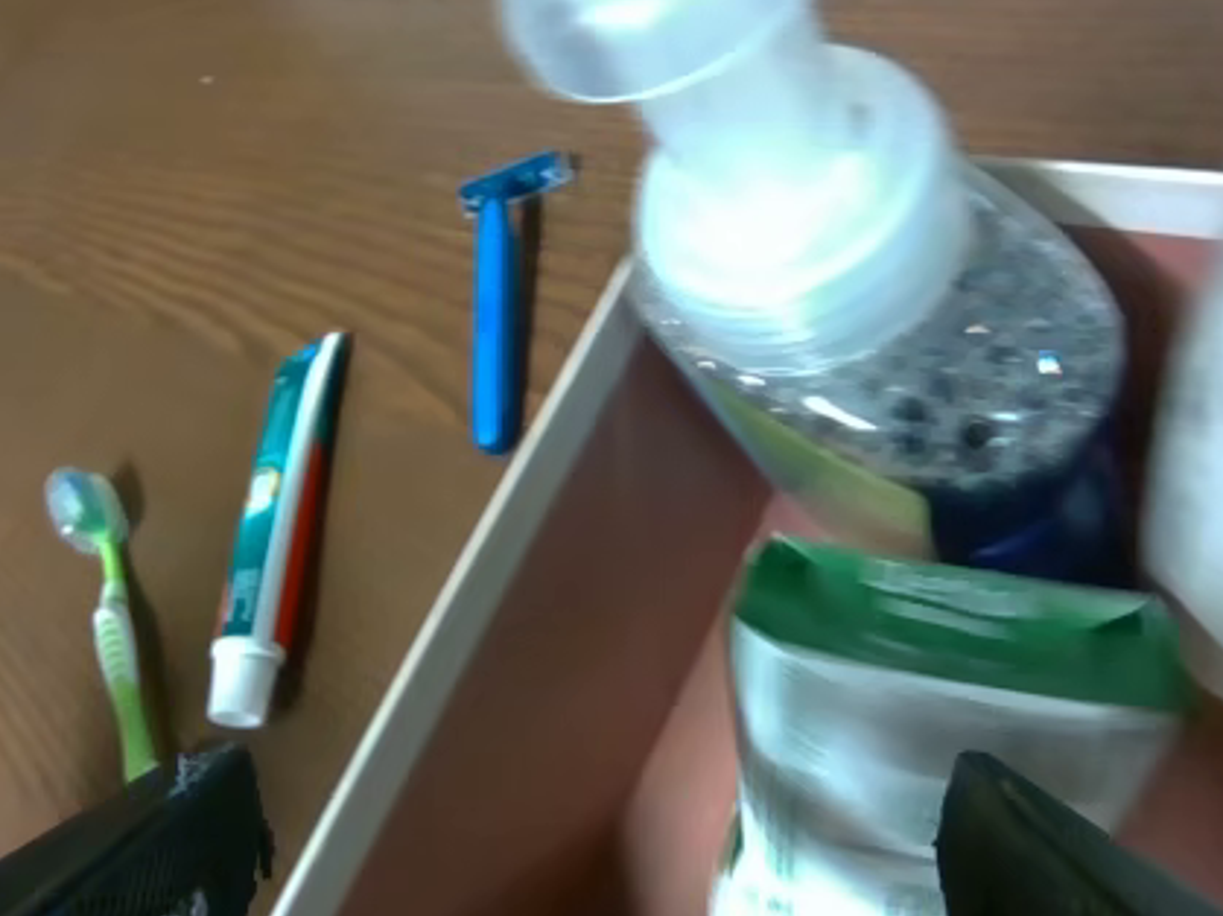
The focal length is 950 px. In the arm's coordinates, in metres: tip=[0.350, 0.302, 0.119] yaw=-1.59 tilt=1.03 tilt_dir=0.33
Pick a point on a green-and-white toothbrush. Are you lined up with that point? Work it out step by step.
Green-and-white toothbrush: at (80, 494)
Where the gripper would land, going straight down: (831, 900)
Gap right in the picture ≈ -0.281 m
Gap up in the picture ≈ 0.155 m
Picture right, in the arm's axes = (cos(yaw), sin(yaw)) = (cos(-1.59), sin(-1.59)) = (-0.019, -1.000)
Picture up, in the arm's axes = (-sin(yaw), cos(yaw)) = (1.000, -0.019)
Move = gap right · picture right + gap up · picture up = -0.281 · (-0.019, -1.000) + 0.155 · (1.000, -0.019) = (0.160, 0.278) m
Target = tip + move = (0.350, 0.302) + (0.160, 0.278) = (0.510, 0.580) m
Distance to move = √(0.160² + 0.278²) = 0.321 m
Lined up (within 0.02 m)? 0.321 ≥ 0.02, so no
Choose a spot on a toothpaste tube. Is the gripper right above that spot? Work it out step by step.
Toothpaste tube: at (261, 602)
Where the gripper would land, going straight down: (831, 900)
Gap right in the picture ≈ -0.174 m
Gap up in the picture ≈ 0.092 m
Picture right, in the arm's axes = (cos(yaw), sin(yaw)) = (cos(-1.59), sin(-1.59)) = (-0.019, -1.000)
Picture up, in the arm's axes = (-sin(yaw), cos(yaw)) = (1.000, -0.019)
Move = gap right · picture right + gap up · picture up = -0.174 · (-0.019, -1.000) + 0.092 · (1.000, -0.019) = (0.095, 0.172) m
Target = tip + move = (0.350, 0.302) + (0.095, 0.172) = (0.445, 0.474) m
Distance to move = √(0.095² + 0.172²) = 0.196 m
Lined up (within 0.02 m)? 0.196 ≥ 0.02, so no
